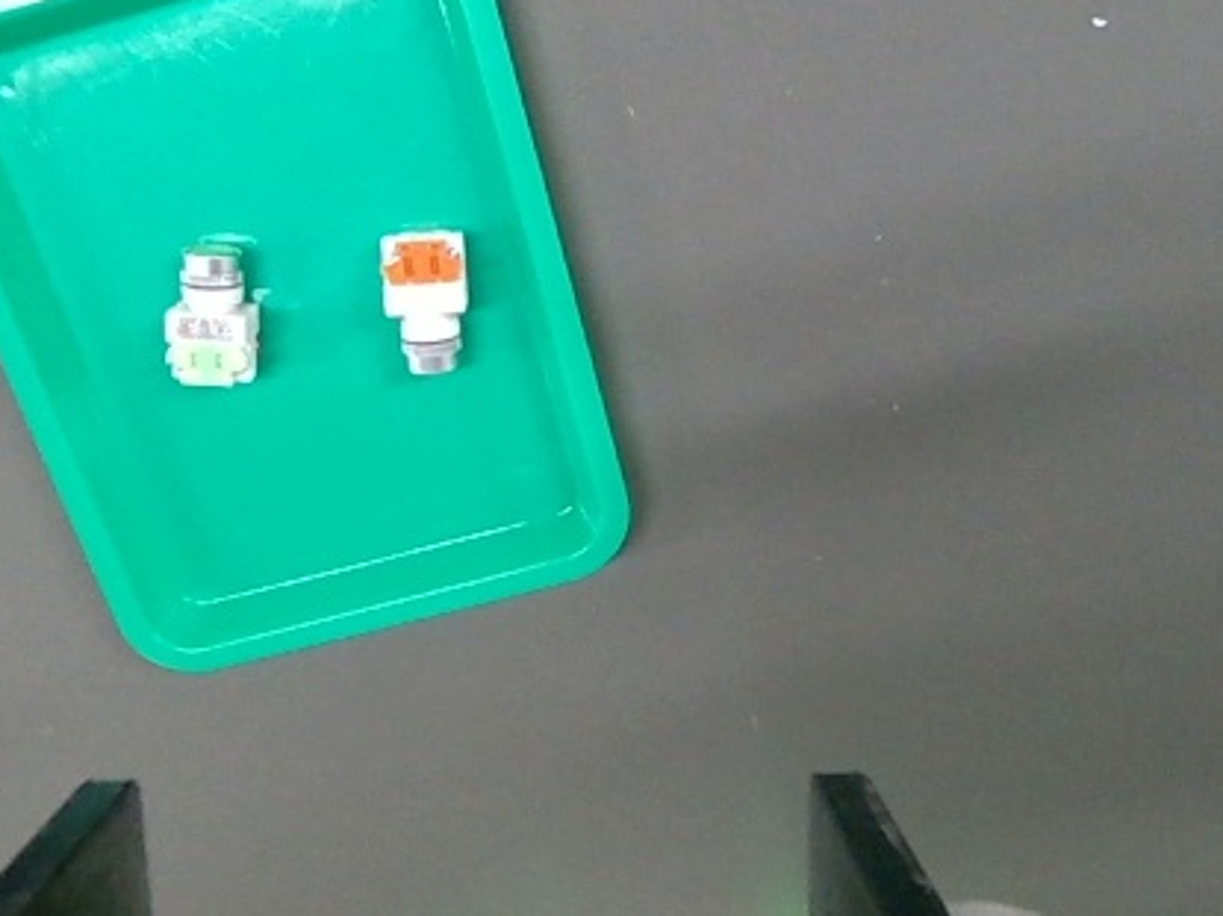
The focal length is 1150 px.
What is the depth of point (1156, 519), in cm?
59.5
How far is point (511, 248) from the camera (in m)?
0.543
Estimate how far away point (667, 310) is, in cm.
55.6
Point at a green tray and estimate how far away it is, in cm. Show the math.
Pixel: (281, 78)
Edges: (4, 364), (550, 204)
Span in pixels = sqrt((550 - 4)^2 + (364 - 204)^2) = 569 px
Real span: about 26.6 cm
Distance from the camera = focal length * real span / span in pixels = 1150 * 26.6 / 569 = 53.8 cm
